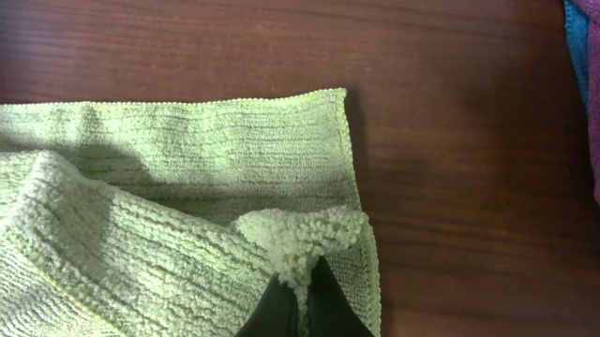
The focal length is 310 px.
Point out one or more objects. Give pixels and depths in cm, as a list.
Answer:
- cloth (169, 178): 15.2 cm

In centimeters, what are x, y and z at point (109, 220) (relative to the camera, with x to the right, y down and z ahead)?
(-8.3, 2.4, 13.4)

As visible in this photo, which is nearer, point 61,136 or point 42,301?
point 42,301

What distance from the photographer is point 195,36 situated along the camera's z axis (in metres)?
0.182

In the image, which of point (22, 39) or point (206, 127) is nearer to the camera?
point (206, 127)

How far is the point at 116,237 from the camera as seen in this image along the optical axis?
13.2 centimetres

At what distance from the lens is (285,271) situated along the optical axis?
80 mm

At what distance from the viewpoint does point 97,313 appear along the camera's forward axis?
0.412 feet

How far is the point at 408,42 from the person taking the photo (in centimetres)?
16.7

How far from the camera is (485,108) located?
153 millimetres

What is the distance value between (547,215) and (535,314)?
0.142 ft

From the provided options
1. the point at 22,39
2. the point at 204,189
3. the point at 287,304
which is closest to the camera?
the point at 287,304

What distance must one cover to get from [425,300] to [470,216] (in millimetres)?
44

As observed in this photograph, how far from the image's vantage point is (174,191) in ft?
0.498

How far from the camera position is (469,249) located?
0.449 feet

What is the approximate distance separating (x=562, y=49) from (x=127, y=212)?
0.751 ft

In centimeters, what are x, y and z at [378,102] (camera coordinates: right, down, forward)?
(4.2, -3.4, 16.0)

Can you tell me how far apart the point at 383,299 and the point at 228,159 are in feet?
0.320
